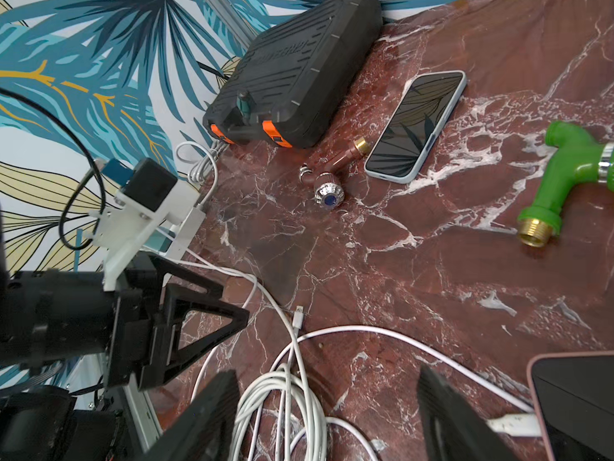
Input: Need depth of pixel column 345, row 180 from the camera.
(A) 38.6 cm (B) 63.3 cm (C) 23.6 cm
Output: A
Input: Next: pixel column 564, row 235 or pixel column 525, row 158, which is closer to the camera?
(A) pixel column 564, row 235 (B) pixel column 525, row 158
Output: A
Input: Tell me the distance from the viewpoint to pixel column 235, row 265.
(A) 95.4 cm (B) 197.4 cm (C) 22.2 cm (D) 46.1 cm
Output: D
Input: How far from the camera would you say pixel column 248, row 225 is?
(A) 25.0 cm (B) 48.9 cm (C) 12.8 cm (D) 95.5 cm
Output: B
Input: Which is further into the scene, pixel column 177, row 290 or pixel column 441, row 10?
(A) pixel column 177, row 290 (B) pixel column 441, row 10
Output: B
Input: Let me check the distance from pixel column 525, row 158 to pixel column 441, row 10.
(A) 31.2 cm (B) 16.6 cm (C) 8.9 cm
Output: A
